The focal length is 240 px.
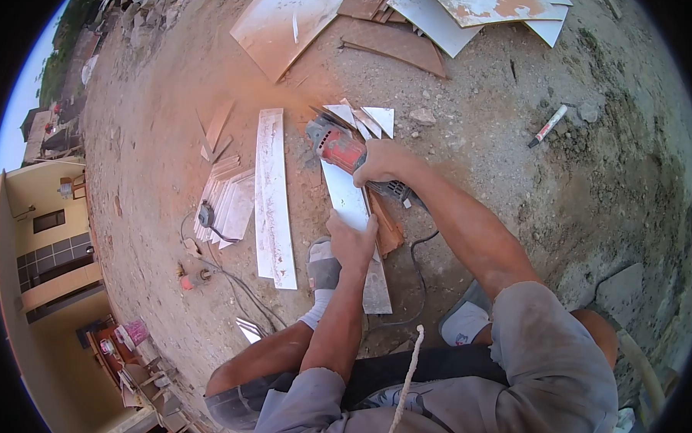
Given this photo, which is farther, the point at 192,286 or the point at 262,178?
the point at 192,286

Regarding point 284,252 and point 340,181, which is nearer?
point 340,181

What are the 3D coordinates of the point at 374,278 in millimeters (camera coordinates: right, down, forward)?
(65, 140, 527)

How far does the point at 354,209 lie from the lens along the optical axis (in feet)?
1.637

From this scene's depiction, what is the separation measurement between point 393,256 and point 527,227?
331 mm

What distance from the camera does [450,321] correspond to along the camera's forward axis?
1.585ft

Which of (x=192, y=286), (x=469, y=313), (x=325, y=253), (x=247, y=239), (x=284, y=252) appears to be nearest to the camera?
(x=469, y=313)

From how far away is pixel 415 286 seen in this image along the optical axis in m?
0.551

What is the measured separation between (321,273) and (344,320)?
205 millimetres

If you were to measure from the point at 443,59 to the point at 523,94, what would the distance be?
19.3cm

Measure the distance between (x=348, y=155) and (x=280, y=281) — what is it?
1.466 ft

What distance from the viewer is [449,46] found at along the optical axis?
367 millimetres

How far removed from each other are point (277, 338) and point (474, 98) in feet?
2.119

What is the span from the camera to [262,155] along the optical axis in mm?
607

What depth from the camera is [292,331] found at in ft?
1.459

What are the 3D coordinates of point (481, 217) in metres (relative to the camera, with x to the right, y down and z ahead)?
(0.167, 0.000, 0.258)

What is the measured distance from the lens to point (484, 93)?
40.0 cm

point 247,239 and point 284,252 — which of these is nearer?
point 284,252

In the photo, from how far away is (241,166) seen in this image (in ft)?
2.258

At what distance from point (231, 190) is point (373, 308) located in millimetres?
515

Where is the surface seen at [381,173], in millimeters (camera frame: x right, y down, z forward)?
(53, -65, 354)

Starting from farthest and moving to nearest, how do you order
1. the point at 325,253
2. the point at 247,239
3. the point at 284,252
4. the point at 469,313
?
1. the point at 247,239
2. the point at 284,252
3. the point at 325,253
4. the point at 469,313

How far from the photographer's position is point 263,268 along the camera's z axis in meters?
0.677
